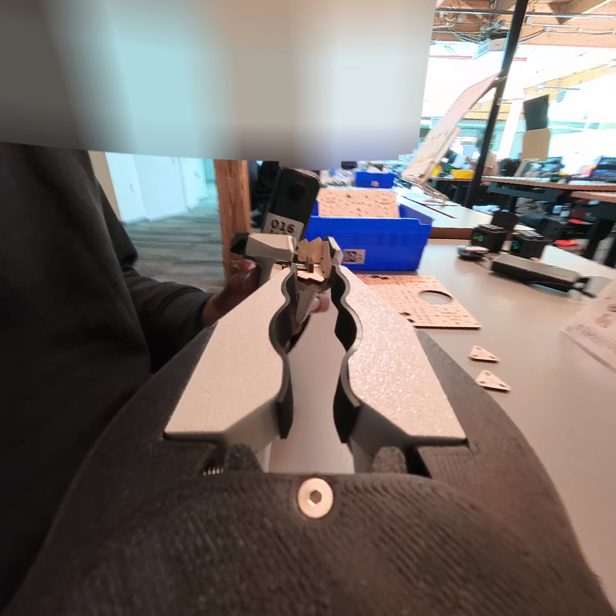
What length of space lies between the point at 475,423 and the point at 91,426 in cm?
24.9

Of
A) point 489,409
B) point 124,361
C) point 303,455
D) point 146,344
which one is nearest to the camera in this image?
point 489,409

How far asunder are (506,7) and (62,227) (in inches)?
274.80

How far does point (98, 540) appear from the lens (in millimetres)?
51

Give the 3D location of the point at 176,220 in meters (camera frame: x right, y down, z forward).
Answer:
(-1.919, -1.296, 4.301)

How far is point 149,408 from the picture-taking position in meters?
0.07

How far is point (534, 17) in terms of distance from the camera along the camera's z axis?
4.47m

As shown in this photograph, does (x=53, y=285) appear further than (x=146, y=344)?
No

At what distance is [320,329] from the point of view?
0.38m

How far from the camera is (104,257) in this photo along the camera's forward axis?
0.26 metres

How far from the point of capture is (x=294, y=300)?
13.2 centimetres

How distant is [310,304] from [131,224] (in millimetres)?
4655

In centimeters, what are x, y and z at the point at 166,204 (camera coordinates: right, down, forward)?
(-218.8, -162.3, 455.5)

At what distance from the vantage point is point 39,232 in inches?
8.49

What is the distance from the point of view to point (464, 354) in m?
0.33

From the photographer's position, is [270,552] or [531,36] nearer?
[270,552]

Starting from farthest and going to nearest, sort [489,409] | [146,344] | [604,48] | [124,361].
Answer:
1. [604,48]
2. [146,344]
3. [124,361]
4. [489,409]

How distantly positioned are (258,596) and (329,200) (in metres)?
0.70

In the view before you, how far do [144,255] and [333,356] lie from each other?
308.7 cm

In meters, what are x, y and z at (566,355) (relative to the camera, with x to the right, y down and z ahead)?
(0.298, 0.053, 0.332)

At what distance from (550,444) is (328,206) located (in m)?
0.58

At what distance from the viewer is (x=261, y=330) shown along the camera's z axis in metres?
0.09
